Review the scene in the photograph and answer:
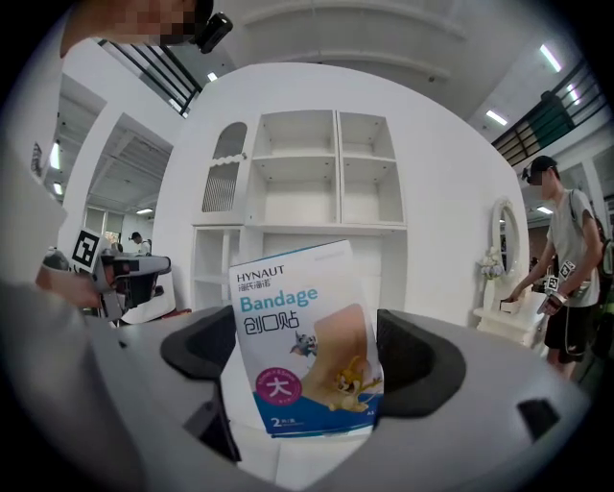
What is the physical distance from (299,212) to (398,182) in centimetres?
53.4

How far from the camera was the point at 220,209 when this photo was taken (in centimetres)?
59.9

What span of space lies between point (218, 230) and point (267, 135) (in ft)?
2.083

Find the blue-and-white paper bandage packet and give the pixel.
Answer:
(297,316)

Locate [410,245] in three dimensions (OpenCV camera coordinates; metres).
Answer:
(0.439, 0.018, 0.540)

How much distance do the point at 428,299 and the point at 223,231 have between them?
1215 mm

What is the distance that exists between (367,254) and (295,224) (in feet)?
1.559

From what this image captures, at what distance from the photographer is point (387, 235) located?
71.4cm

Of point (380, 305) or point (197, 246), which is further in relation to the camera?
point (380, 305)

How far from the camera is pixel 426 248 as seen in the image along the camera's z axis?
71.4cm

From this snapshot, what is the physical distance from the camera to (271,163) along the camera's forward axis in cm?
65.6

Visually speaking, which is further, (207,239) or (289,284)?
(207,239)

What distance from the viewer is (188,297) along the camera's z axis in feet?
3.087

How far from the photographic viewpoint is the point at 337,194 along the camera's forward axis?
1.879ft

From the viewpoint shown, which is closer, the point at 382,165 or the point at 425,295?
the point at 382,165

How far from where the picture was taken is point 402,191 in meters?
0.554

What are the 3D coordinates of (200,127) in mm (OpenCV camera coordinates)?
(-1149, -1234, 1110)

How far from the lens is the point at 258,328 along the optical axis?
74 mm
